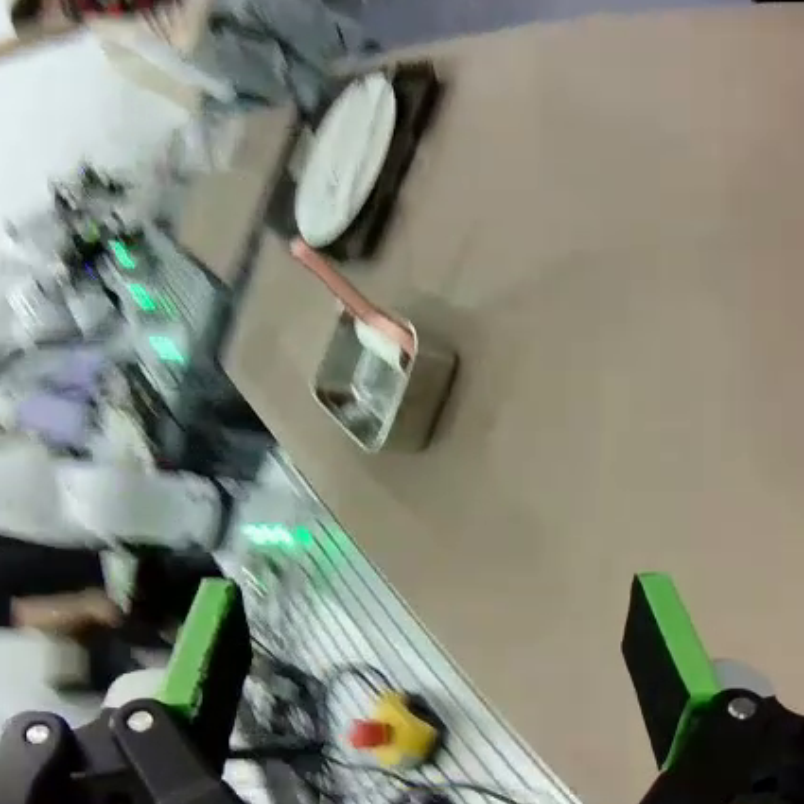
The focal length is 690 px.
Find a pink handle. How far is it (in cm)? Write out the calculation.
Location: (362, 307)
Opposite edges: (290, 246), (413, 350)
Size in pixels = √((413 - 290)² + (350 - 246)²) = 161 px
True size ≈ 15.0 cm
Distance from the camera = focal length · true size / size in pixels = 690 · 15.0 / 161 = 64.3 cm
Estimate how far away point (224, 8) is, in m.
1.480
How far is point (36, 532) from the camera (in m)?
0.928
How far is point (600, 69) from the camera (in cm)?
56.5
